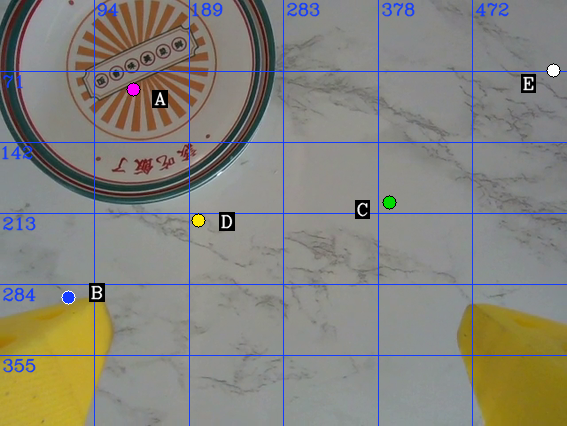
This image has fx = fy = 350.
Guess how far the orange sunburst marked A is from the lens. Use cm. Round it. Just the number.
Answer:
25
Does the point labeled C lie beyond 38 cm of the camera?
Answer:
No
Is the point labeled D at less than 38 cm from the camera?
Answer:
Yes
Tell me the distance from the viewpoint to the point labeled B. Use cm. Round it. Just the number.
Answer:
26
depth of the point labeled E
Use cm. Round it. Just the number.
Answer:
27
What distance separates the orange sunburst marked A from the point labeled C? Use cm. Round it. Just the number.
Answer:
21
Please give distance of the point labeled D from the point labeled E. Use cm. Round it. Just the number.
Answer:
30
